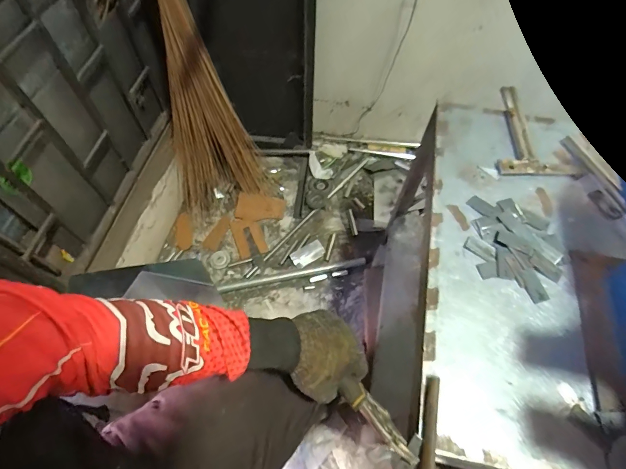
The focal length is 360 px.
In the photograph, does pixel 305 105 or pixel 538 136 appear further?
pixel 305 105

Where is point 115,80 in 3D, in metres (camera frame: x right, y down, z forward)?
(-0.476, -0.373, 0.856)

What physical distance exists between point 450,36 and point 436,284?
792 mm

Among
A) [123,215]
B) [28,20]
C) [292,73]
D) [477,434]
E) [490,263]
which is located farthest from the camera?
[292,73]

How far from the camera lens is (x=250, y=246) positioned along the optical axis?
43.47 inches

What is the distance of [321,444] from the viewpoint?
0.855m

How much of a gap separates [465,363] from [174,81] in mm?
922

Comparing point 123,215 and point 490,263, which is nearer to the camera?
point 490,263

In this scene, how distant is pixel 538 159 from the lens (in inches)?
24.38

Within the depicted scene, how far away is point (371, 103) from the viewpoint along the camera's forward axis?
1.183 m

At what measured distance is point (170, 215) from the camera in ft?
3.591

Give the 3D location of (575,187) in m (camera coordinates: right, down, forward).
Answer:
(0.439, -0.079, 0.599)

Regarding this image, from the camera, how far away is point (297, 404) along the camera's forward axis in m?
0.484

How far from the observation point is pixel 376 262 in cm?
107.3

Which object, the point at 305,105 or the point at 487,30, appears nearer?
the point at 487,30

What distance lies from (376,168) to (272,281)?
540mm

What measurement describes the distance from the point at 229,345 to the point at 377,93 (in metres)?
1.011

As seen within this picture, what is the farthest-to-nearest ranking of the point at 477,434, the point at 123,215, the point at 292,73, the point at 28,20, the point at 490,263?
the point at 292,73 > the point at 123,215 > the point at 28,20 > the point at 490,263 > the point at 477,434

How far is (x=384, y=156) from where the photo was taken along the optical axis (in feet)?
4.157

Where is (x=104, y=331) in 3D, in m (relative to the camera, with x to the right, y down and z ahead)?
(-0.176, 0.082, 0.300)

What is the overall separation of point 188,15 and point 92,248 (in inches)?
24.03

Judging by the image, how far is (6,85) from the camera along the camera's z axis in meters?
0.617

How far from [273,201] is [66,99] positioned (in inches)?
23.47
